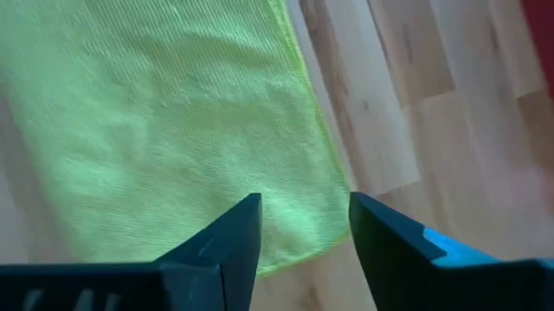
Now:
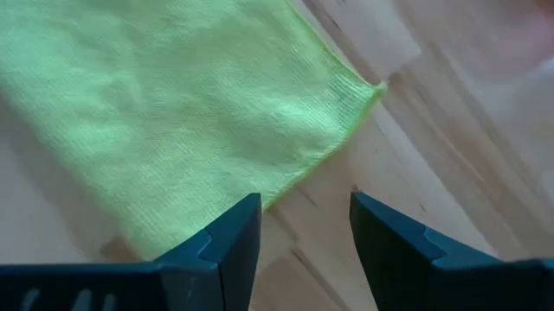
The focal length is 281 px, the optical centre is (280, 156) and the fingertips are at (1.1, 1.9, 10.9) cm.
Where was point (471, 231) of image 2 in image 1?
out of view
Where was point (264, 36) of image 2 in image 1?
[280, 125]
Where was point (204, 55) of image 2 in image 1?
[218, 124]
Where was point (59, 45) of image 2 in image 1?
[87, 73]
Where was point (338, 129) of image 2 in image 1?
[317, 239]
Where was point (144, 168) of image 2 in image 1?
[124, 219]
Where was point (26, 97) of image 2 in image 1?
[36, 120]
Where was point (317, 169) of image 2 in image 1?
[285, 271]
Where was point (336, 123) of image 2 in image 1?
[317, 233]
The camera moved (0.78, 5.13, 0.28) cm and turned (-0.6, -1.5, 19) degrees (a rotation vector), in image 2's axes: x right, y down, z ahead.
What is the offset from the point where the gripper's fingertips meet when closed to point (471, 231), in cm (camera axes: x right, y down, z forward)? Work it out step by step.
Same point in image 1: out of view, so can't triangulate
Depth by eye ≈ 16.9 cm
Right of the camera = (x - centre x) × depth / focal length = (471 - 280) × 16.9 / 281 = 11.5 cm
Down from the camera = (y - centre y) × depth / focal length = (231 - 156) × 16.9 / 281 = 4.5 cm
Offset = (right, down, depth) - fingertips = (11.5, 4.5, 16.9) - (1.1, 1.9, 10.9) = (10.4, 2.6, 6.0) cm
If I closed now, would that point be between the fingertips? no
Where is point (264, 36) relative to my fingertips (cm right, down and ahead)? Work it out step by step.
Same point in image 1: (280, 125)
Lens distortion: small
With the camera's turn undone = (280, 125) rotated by (0.6, 1.5, -19) degrees = (277, 123)
Parallax in y = 123 - 36 = 87 px
Pixels from centre = 123 - 156 = -33 px
Depth = (focal length × move down - pixels from centre × move ahead) / parallax = (281 × 5.13 - (-33) × 0.28) / 87 = (1441.53 - (-9.24)) / 87 = 1450.77 / 87 = 16.7 cm
Right of the camera = (x - centre x) × depth / focal length = (264 - 280) × 16.7 / 281 = -1.0 cm
Down from the camera = (y - centre y) × depth / focal length = (36 - 156) × 16.7 / 281 = -7.1 cm
Offset = (right, down, depth) - fingertips = (-1.0, -7.1, 16.7) - (1.1, 1.9, 10.9) = (-2.1, -9.0, 5.8) cm
If I closed now, would that point be between the fingertips? no
